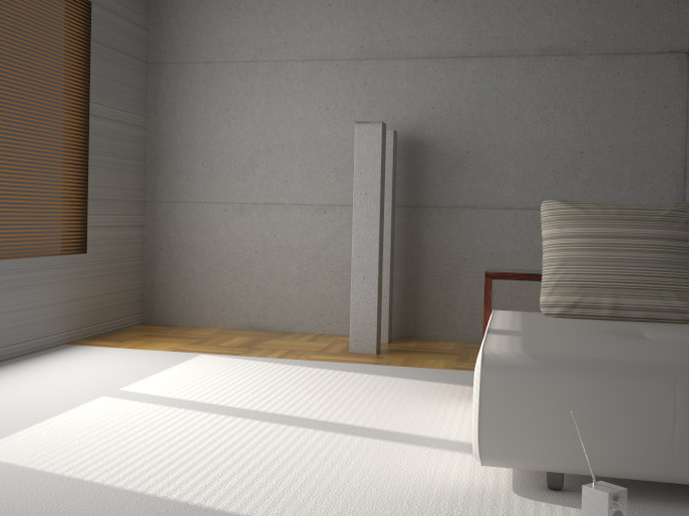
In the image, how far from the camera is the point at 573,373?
10.6 ft

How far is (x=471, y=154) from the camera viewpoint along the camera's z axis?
7220mm

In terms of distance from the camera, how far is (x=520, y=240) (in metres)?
7.18

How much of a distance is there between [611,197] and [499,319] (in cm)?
308

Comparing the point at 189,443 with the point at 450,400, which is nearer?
the point at 189,443

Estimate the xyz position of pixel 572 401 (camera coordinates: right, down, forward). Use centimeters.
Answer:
(81, 51, 325)

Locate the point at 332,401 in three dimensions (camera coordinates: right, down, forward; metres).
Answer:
(-0.07, 0.77, 4.80)

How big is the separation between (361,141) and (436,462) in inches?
127

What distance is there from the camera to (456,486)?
3365 millimetres

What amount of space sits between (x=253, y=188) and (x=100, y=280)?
1.52m

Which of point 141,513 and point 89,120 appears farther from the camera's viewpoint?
point 89,120

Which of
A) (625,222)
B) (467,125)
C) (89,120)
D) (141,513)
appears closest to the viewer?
(141,513)

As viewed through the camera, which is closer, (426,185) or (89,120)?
(89,120)

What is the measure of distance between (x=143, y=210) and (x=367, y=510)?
17.1ft

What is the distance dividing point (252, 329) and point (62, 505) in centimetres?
468

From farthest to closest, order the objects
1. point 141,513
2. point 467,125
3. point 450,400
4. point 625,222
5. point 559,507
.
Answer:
point 467,125 → point 450,400 → point 625,222 → point 559,507 → point 141,513

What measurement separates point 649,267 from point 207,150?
4.29m

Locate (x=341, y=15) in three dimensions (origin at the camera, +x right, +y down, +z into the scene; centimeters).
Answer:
(-3, -203, 737)

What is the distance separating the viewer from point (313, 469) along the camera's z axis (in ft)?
11.5

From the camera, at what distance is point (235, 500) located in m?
3.09

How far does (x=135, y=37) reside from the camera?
293 inches

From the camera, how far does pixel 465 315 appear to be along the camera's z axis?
23.9 feet

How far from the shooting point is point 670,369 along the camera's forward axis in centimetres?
320
